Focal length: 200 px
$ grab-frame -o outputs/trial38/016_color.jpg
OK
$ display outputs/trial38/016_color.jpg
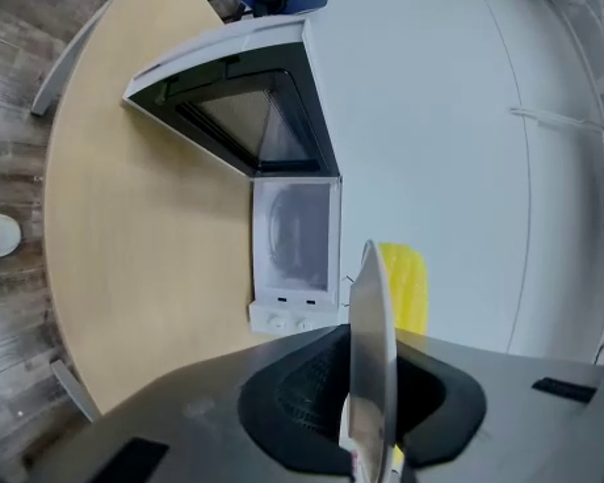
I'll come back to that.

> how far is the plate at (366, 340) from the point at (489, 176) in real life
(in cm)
118.7 centimeters.
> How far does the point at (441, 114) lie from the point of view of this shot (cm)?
73.4 centimeters.
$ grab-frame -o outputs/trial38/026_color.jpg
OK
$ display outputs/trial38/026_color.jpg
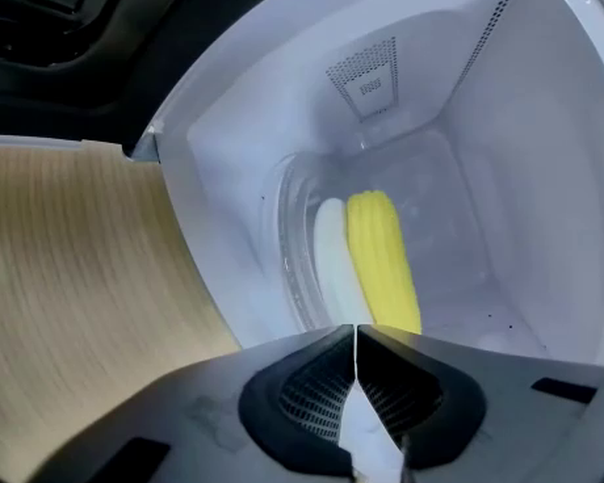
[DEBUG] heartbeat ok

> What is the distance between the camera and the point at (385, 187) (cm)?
24.9 centimeters.
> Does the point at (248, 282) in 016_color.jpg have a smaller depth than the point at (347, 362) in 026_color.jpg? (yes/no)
No.
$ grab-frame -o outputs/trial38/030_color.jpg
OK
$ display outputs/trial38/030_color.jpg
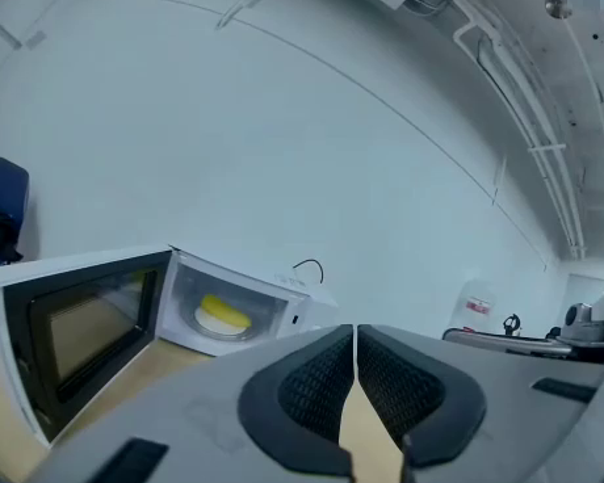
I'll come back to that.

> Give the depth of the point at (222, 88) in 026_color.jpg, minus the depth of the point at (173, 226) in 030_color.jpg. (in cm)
-78.9 centimeters.
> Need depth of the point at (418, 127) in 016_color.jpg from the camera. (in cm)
78.1 centimeters.
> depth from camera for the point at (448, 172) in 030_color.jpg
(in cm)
113.9 centimeters.
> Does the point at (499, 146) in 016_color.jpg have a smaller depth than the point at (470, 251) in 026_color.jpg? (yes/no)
No.
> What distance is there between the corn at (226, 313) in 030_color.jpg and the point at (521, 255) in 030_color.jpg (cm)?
298.8 centimeters.
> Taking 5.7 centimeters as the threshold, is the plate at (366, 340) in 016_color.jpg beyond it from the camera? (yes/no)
Yes.
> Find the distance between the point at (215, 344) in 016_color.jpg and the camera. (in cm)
36.7 centimeters.
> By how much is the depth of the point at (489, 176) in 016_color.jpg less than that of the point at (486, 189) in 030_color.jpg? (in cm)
53.2 centimeters.
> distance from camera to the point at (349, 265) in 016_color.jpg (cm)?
96.8 centimeters.
